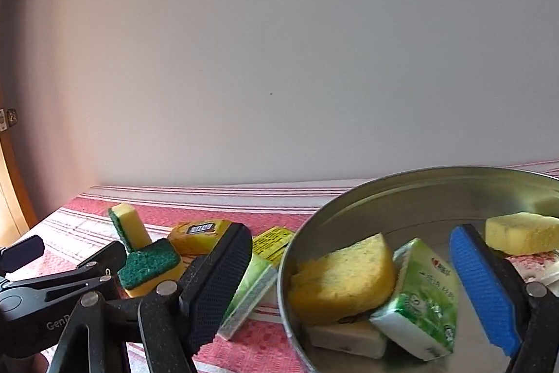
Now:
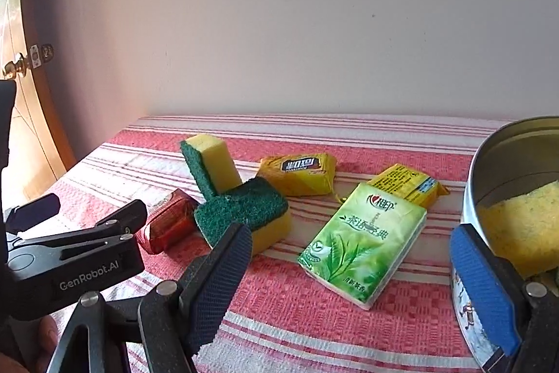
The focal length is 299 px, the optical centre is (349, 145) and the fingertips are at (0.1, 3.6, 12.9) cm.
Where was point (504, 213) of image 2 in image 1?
[325, 264]
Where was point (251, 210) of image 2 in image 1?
[152, 262]
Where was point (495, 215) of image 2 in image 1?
[316, 266]
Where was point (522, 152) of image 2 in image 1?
[385, 206]
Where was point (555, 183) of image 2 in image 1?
[378, 235]
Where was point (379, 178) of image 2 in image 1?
[257, 239]
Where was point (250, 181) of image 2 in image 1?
[157, 241]
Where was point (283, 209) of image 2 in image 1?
[175, 262]
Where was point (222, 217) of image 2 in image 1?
[133, 267]
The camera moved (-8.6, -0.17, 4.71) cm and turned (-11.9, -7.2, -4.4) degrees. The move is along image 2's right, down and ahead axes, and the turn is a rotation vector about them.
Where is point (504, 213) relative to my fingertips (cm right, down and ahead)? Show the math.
Match in image 1: (325, 264)
Lens distortion: too large to triangulate
Depth ~ 15.0 cm
Right of the camera ~ 8.8 cm
Down from the camera ~ 3.9 cm
Offset = (right, down, depth) - fingertips = (8.8, 3.9, 15.0) - (0.1, 3.6, 12.9) = (8.7, 0.3, 2.1) cm
Between the fingers? no
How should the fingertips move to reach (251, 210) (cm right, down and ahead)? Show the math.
Match in image 1: (152, 262)
Lens distortion: too large to triangulate
Depth ~ 20.7 cm
Right of the camera ~ -7.2 cm
Down from the camera ~ 4.8 cm
Offset = (right, down, depth) - fingertips = (-7.2, 4.8, 20.7) - (0.1, 3.6, 12.9) = (-7.3, 1.2, 7.8) cm
Between the fingers? no
